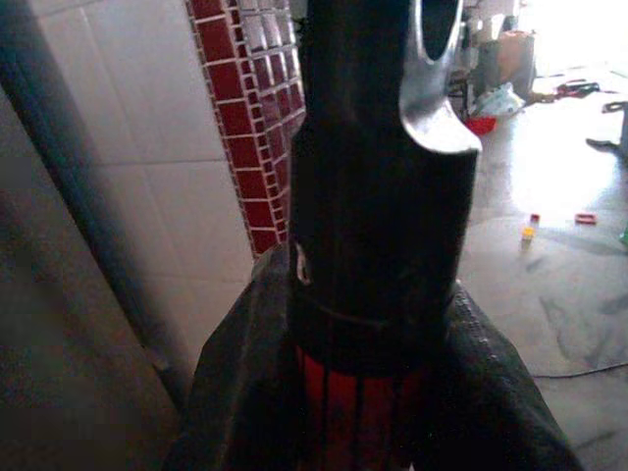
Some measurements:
Comparing the surface at 576,318 with the surface at 477,357, the nearer to the camera is the surface at 477,357.
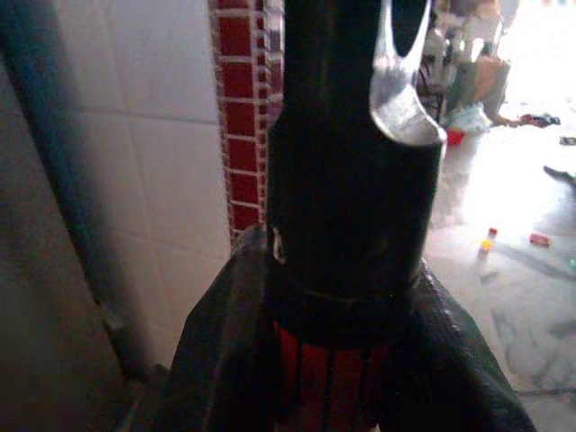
Comparing the surface at 45,238 with the surface at 338,387, the nearer to the camera is the surface at 338,387.
